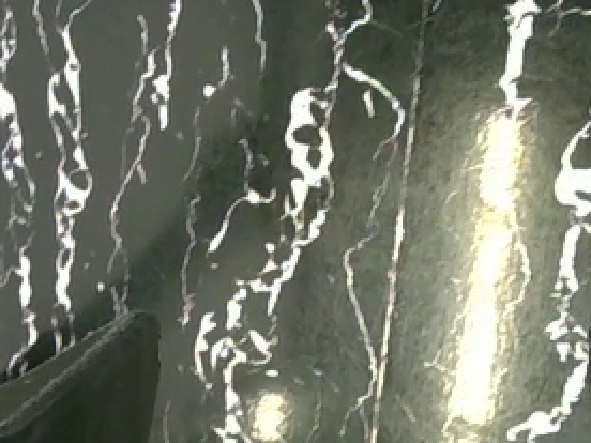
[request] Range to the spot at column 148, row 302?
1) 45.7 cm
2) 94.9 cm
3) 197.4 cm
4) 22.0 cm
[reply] 1
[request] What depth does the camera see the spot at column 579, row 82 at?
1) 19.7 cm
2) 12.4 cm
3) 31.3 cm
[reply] 3
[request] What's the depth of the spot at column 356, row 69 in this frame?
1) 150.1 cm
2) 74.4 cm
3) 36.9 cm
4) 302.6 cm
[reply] 3
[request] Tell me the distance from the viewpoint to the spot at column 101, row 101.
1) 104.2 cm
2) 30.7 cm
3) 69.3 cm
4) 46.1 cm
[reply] 4
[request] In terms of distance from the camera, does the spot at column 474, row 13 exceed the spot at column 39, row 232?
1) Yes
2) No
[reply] 2
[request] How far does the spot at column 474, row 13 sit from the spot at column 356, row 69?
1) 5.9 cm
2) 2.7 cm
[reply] 1
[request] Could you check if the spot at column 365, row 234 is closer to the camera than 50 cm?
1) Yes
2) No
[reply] 1
